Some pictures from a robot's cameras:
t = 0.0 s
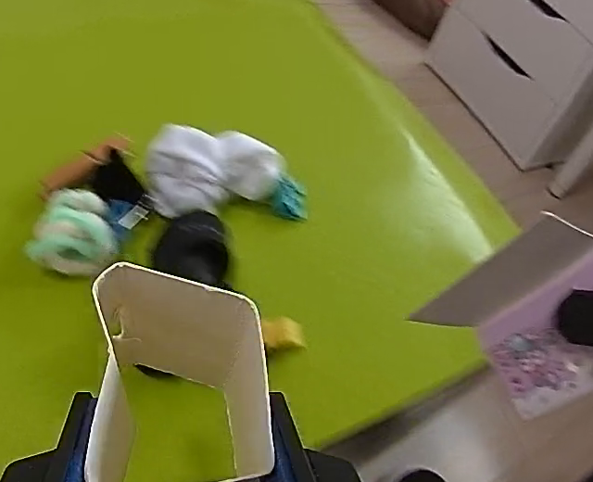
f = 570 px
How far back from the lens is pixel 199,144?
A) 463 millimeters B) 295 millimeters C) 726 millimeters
B
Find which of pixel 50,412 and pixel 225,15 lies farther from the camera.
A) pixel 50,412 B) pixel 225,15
B
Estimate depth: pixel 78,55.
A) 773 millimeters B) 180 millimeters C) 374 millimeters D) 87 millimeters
C
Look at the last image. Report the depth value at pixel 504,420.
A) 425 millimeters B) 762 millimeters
B
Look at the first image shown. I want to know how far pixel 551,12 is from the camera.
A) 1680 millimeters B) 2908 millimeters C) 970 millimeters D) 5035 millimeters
C
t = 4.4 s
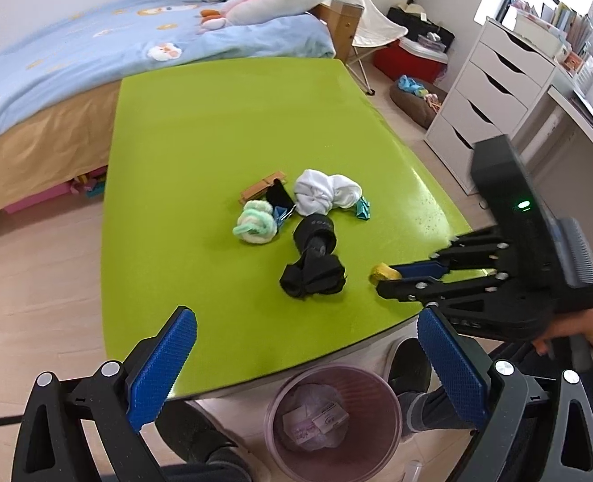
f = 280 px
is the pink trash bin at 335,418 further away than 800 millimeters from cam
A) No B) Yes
A
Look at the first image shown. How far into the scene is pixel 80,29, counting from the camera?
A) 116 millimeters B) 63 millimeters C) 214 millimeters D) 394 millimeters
D
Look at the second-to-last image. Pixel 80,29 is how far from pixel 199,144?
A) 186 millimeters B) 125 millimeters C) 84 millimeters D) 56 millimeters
A
